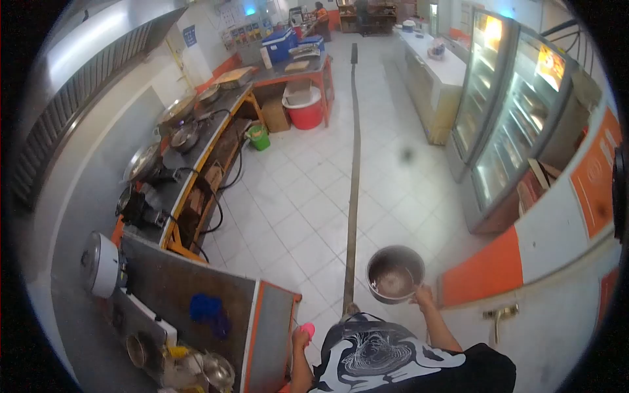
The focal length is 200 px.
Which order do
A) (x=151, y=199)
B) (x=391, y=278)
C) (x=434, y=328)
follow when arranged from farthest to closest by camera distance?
(x=151, y=199), (x=391, y=278), (x=434, y=328)

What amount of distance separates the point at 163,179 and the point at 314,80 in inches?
76.95

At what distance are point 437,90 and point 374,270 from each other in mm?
1942

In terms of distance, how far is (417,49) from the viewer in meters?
1.96

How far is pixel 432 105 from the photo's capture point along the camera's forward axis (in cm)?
185.1

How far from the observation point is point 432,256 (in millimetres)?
1501

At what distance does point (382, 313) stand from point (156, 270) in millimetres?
1604

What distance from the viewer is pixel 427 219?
165.7 cm

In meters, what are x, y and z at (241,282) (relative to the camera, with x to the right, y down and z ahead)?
(-0.370, 0.423, 0.831)

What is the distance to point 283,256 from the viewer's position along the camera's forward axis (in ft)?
5.57

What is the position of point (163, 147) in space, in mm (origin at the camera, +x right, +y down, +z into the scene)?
(-1469, -421, 1451)

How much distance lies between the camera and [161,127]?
1.54 metres

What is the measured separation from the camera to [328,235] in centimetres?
172.8

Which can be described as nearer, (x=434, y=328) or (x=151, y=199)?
(x=434, y=328)

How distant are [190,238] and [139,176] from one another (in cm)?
78.0

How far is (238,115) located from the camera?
2.70 meters

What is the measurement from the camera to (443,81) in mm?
1484

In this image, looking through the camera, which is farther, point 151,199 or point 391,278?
point 151,199

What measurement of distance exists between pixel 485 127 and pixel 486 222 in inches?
31.92

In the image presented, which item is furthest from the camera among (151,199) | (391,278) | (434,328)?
(151,199)

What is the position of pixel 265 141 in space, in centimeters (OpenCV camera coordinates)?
(-71.2, -66.9, 252.6)

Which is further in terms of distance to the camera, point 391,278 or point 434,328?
point 391,278

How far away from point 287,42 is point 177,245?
269.3cm
